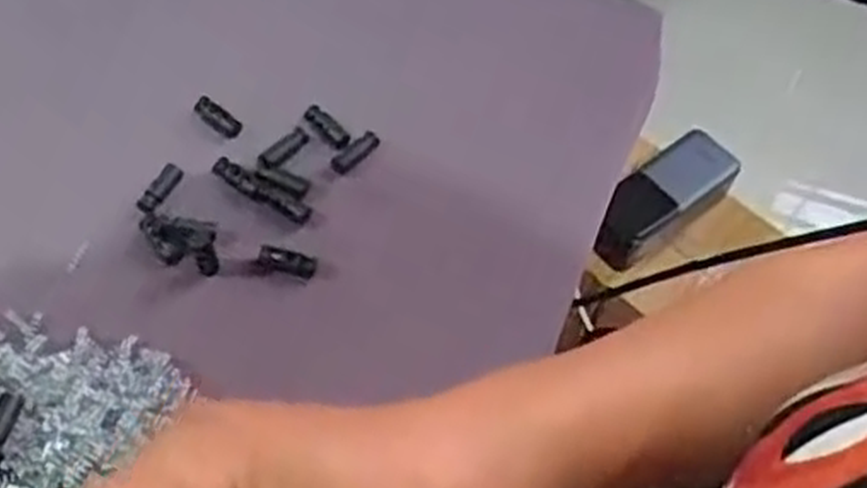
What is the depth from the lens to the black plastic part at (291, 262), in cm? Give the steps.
Edges: (258, 254), (317, 269)
True size parallel to the image plane ≈ 2.5 cm
Size in pixels = sqrt((317 - 258)^2 + (269 - 254)^2) = 61 px
Focal length ≈ 960 px
Depth = focal length * true size / size in pixels = 960 * 2.5 / 61 = 39.3 cm
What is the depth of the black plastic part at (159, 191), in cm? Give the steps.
Edges: (177, 166), (141, 211)
True size parallel to the image plane ≈ 2.6 cm
Size in pixels = sqrt((177 - 141)^2 + (211 - 166)^2) = 58 px
Depth = focal length * true size / size in pixels = 960 * 2.6 / 58 = 43.0 cm
